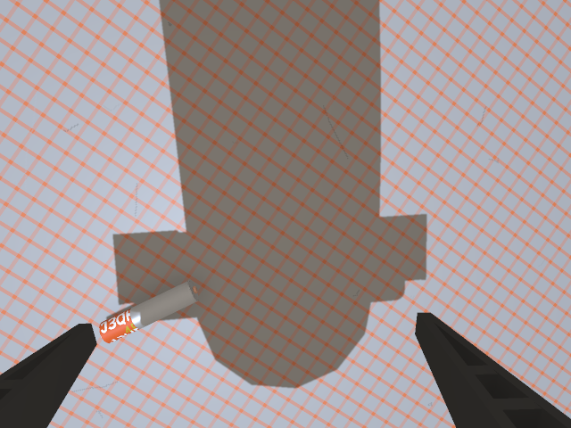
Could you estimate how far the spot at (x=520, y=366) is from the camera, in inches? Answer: roughly 7.4 in
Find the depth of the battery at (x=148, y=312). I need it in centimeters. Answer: roughly 15.5 cm
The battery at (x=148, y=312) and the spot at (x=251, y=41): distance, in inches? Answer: roughly 5.2 in
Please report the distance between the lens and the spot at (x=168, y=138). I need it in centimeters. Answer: roughly 16.1 cm
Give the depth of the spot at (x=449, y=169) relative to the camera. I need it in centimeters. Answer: roughly 17.6 cm
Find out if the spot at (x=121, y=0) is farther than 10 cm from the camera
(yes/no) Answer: yes
